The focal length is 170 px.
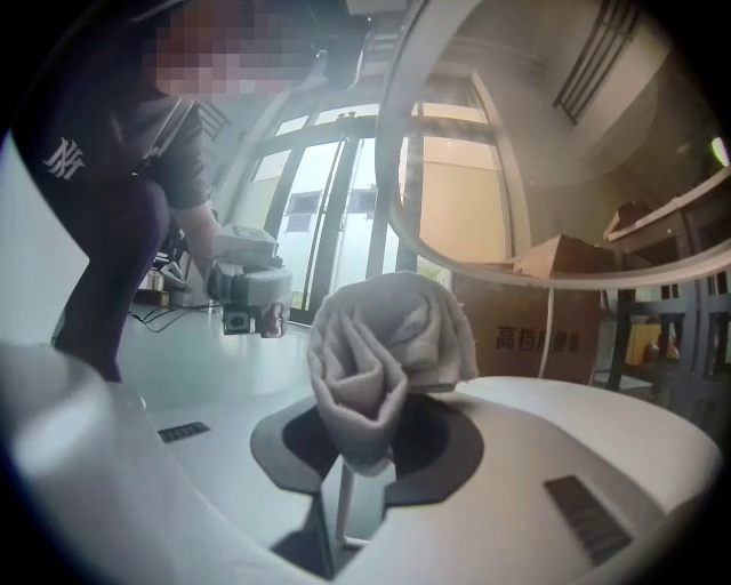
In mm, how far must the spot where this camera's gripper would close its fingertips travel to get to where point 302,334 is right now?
1366

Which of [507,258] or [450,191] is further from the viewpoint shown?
[450,191]

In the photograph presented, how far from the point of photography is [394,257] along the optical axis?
1553 millimetres

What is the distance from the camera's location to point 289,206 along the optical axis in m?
1.876

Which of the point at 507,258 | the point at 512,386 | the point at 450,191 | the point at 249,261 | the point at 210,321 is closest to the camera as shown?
the point at 249,261

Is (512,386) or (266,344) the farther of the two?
(266,344)

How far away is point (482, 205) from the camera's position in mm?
1468

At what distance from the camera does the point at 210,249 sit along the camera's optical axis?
0.569ft

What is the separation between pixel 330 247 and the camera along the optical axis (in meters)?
1.662

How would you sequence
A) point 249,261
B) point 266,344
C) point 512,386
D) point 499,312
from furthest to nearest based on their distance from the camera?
point 266,344 → point 499,312 → point 512,386 → point 249,261

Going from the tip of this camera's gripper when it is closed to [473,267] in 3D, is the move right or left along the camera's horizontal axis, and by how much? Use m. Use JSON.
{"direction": "right", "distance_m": 0.260}

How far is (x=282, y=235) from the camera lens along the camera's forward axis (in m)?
1.847

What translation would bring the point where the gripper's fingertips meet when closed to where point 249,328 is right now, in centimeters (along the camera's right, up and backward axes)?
(-16.4, 0.2, -10.9)

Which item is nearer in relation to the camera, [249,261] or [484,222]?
[249,261]

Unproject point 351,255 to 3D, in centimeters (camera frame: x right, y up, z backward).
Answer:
(-18.3, 36.0, -164.8)

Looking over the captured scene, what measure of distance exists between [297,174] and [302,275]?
4.643 feet

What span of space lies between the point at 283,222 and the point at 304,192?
437mm

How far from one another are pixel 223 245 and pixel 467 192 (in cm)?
204.3

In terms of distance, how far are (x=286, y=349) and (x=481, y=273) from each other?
98.3 centimetres

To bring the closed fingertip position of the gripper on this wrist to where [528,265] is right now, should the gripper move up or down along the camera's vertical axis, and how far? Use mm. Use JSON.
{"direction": "up", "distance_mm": 173}

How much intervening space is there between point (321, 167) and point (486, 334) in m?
2.385

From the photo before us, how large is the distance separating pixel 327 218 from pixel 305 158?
1170 mm

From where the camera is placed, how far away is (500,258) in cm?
139.8

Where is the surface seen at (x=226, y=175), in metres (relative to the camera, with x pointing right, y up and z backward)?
(-2.140, 1.751, -1.845)

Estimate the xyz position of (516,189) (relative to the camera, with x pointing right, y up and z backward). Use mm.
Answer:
(1377, 973, -1190)

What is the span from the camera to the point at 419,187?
1.549 m

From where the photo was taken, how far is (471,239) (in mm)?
1472
